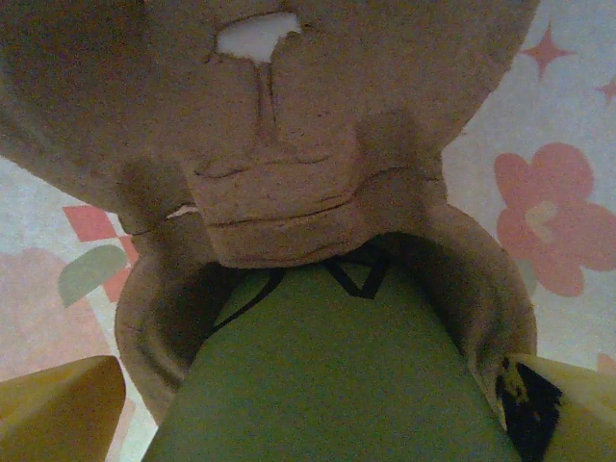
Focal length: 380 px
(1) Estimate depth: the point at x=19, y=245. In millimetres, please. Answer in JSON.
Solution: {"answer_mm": 138}
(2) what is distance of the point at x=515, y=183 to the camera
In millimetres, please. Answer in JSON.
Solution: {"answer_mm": 120}
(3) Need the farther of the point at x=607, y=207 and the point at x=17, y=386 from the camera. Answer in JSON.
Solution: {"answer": "point at x=607, y=207"}
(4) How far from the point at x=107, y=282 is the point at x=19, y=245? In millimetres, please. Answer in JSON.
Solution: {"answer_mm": 33}
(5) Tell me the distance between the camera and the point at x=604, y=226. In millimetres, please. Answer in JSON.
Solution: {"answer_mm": 124}
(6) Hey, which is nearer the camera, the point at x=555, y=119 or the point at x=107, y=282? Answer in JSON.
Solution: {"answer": "point at x=555, y=119"}
